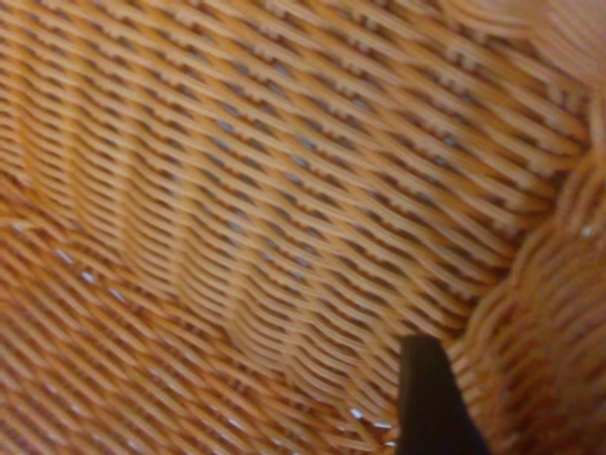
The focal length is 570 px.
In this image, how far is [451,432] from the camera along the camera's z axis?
3.43 inches

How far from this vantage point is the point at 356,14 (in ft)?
0.451

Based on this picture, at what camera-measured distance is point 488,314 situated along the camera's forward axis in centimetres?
14.4

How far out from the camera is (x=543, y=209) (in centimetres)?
13.4

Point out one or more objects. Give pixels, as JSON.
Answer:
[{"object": "basket weave", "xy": [237, 189]}]

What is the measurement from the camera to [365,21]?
13.8cm

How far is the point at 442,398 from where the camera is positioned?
97 millimetres

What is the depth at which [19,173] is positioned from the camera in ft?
0.704
